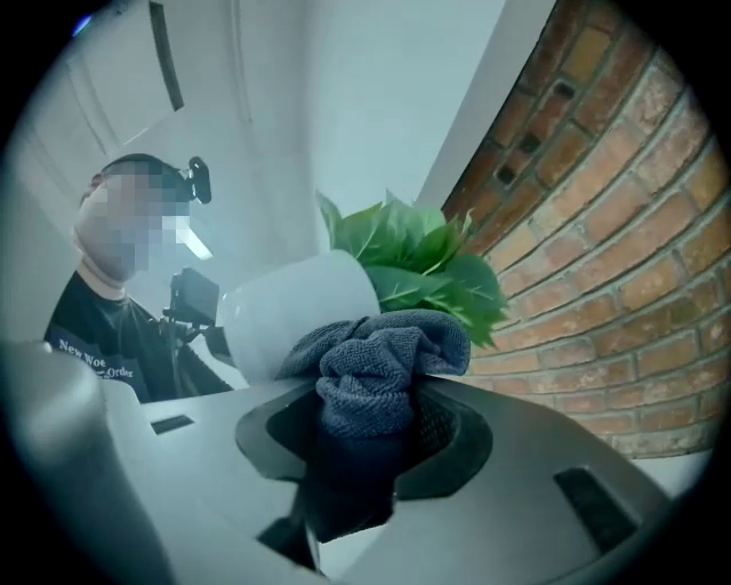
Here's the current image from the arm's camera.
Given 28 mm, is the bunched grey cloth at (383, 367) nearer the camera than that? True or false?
False
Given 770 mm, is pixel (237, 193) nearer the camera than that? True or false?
False
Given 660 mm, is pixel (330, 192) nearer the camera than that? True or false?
False
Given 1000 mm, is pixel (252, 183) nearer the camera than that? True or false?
False
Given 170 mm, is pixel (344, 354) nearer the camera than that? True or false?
True
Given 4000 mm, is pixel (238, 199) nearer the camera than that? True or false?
True
